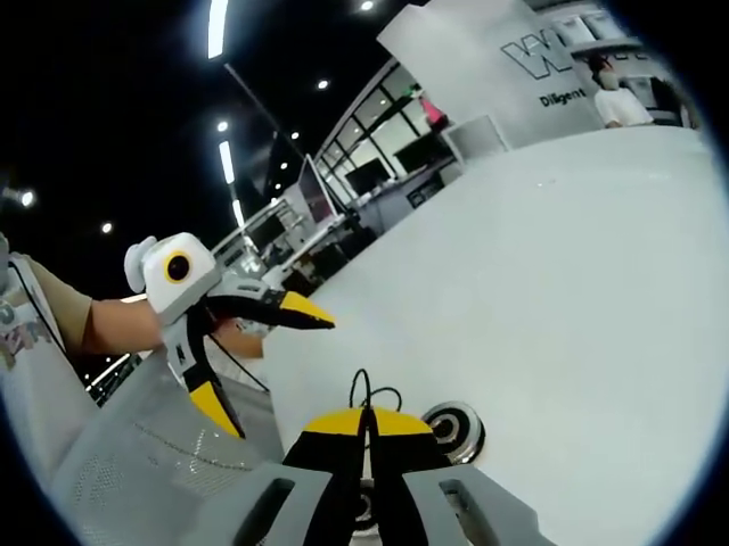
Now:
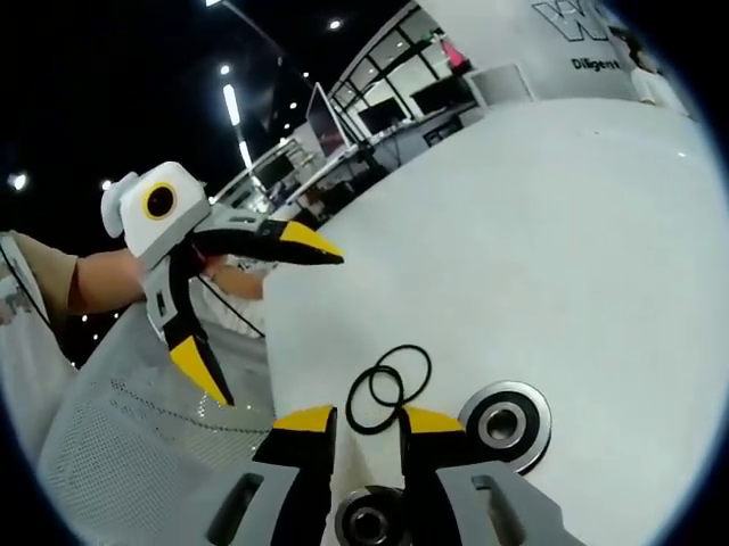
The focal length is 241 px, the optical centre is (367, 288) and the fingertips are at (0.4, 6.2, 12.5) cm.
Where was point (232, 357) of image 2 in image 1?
[238, 403]
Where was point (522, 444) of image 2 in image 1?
[457, 440]
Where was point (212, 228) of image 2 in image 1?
[223, 294]
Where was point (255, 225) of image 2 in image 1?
[259, 294]
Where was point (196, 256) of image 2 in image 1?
[209, 317]
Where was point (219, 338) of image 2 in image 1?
[226, 386]
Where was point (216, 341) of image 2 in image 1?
[227, 389]
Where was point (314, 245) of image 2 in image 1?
[309, 312]
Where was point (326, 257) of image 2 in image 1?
[319, 323]
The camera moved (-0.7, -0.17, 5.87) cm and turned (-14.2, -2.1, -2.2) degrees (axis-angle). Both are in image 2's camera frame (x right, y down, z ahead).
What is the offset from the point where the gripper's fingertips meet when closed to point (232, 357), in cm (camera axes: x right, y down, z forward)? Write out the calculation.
Same point in image 1: (238, 403)
Lens distortion: too large to triangulate
Depth ≈ 26.0 cm
Right of the camera ≈ -16.9 cm
Down from the camera ≈ 8.7 cm
Offset = (right, down, depth) - fingertips = (-16.9, 8.7, 26.0) - (0.4, 6.2, 12.5) = (-17.3, 2.5, 13.5) cm
Between the fingers? no
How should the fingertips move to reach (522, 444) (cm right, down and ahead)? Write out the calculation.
Same point in image 1: (457, 440)
Lens distortion: too large to triangulate
Depth ≈ 6.1 cm
Right of the camera ≈ 5.8 cm
Down from the camera ≈ 5.8 cm
Offset = (right, down, depth) - fingertips = (5.8, 5.8, 6.1) - (0.4, 6.2, 12.5) = (5.4, -0.4, -6.4) cm
Between the fingers? no
